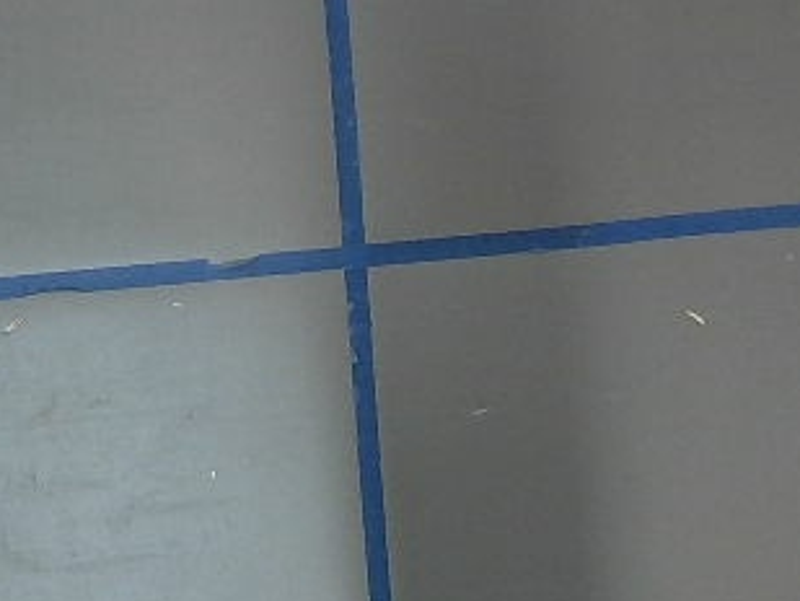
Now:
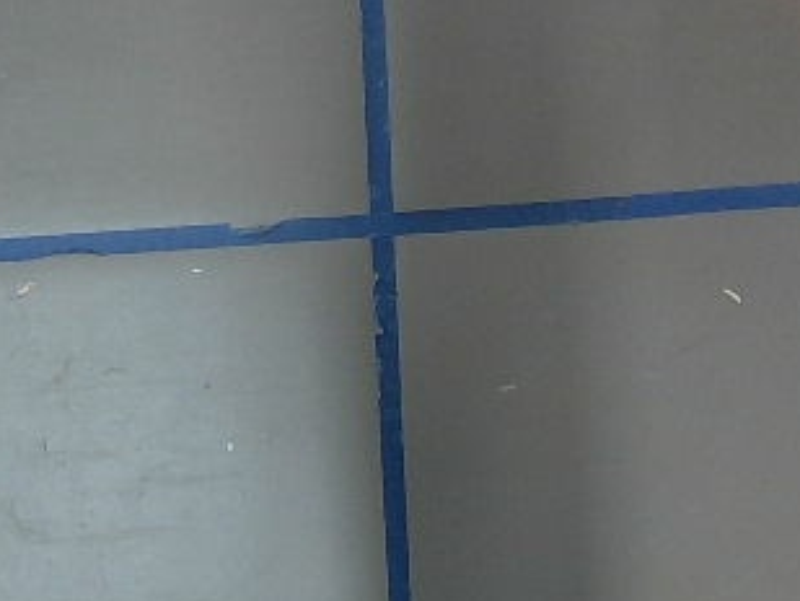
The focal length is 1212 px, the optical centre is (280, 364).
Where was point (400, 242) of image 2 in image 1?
[372, 273]
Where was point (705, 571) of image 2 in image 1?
[679, 586]
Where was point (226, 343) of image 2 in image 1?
[207, 374]
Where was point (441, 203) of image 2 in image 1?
[411, 235]
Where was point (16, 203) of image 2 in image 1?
[2, 244]
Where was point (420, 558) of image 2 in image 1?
[401, 579]
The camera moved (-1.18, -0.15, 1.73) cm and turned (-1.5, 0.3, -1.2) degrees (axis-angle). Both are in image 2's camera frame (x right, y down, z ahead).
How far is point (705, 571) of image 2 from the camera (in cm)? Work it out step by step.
Match in image 1: (679, 586)
Lens distortion: small
Corrected for the turn = (679, 586) rotated by (1.5, -0.3, 1.2) degrees = (666, 561)
Disparity in x = 666 − 705 = -39 px
Pixels from centre = 666 − 280 = 386 px
Depth = (focal length × move right − pixels from centre × move ahead) / disparity = (1212 × (-1.18) − 386 × 1.73) / (-39) = (-1430.16 − 667.78) / (-39) = -2097.94 / (-39) = 53.8 cm
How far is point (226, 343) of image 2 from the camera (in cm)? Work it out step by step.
Match in image 1: (207, 374)
Lens distortion: small
Corrected for the turn = (207, 374) rotated by (1.5, -0.3, 1.2) degrees = (201, 341)
Disparity in x = 201 − 226 = -25 px
Pixels from centre = 201 − 280 = -79 px
Depth = (focal length × move right − pixels from centre × move ahead) / disparity = (1212 × (-1.18) − (-79) × 1.73) / (-25) = (-1430.16 − (-136.67)) / (-25) = -1293.49 / (-25) = 51.7 cm
